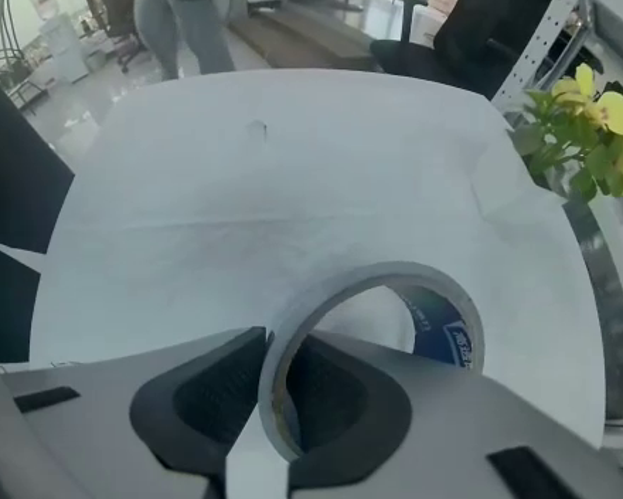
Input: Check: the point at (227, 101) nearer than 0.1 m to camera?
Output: no
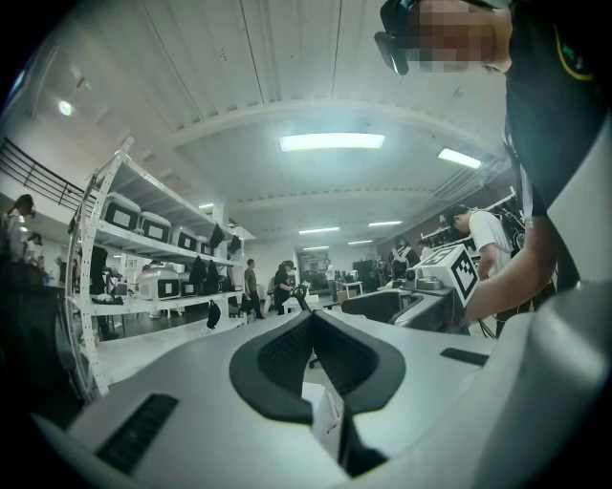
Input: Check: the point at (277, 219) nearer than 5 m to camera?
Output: yes
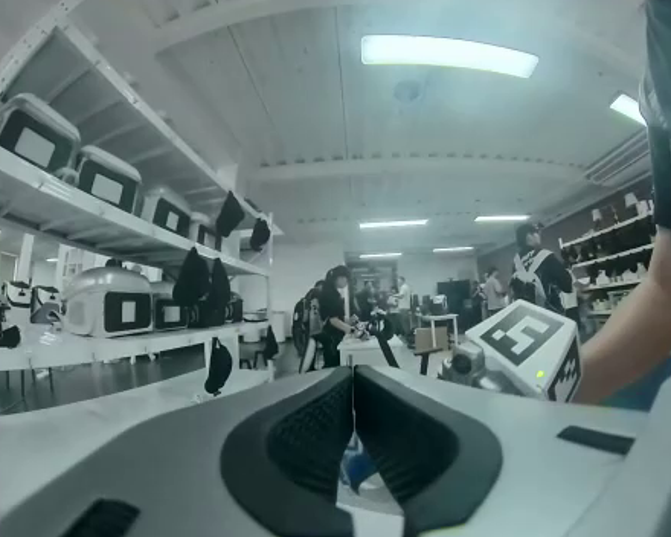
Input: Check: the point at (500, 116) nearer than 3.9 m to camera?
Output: yes
